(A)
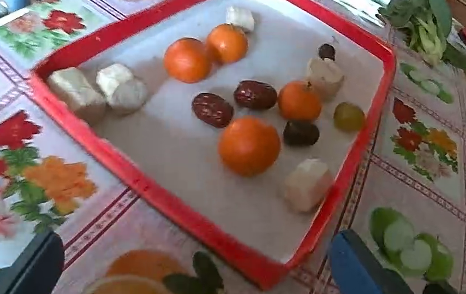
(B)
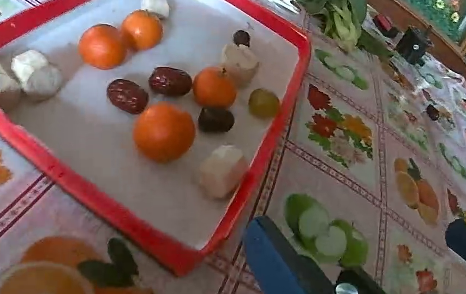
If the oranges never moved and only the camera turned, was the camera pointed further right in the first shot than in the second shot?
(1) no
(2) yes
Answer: 1
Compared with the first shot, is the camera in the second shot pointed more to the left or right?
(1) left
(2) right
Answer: 2
